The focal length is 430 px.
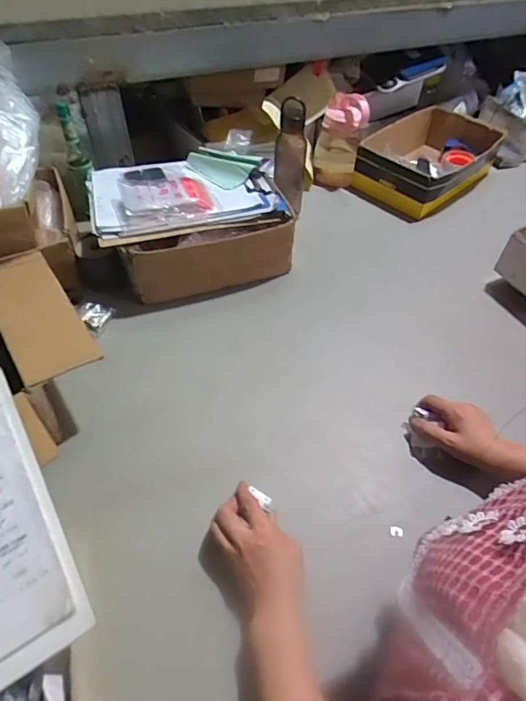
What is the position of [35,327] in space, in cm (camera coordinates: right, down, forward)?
(-32.2, -3.3, 60.4)

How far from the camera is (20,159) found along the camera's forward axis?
714 millimetres

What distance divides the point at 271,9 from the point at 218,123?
1.040 feet

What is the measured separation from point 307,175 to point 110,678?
1.034 metres

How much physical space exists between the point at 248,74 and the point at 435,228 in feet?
1.904

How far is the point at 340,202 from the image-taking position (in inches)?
42.90

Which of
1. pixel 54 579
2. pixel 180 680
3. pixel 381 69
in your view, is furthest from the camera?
pixel 381 69

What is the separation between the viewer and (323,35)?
97.5 centimetres

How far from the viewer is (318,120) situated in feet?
3.676

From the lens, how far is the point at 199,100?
1.056 meters

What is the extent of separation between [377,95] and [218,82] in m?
0.420

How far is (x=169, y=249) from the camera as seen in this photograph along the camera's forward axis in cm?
73.4

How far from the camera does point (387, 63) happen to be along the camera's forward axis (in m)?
1.129

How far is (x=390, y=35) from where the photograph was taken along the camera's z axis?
40.76 inches

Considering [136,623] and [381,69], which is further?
[381,69]

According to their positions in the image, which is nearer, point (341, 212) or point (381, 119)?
point (341, 212)

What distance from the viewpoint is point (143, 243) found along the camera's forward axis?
737 mm

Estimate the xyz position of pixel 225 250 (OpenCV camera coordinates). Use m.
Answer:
(-0.068, -0.181, 0.774)

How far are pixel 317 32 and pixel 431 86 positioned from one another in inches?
17.65

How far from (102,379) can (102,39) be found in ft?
2.052

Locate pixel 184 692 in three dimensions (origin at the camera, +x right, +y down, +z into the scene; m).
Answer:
(-0.087, 0.376, 0.471)

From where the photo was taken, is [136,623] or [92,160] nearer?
[136,623]

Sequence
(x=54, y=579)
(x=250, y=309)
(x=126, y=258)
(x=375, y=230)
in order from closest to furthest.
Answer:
(x=54, y=579) < (x=126, y=258) < (x=250, y=309) < (x=375, y=230)
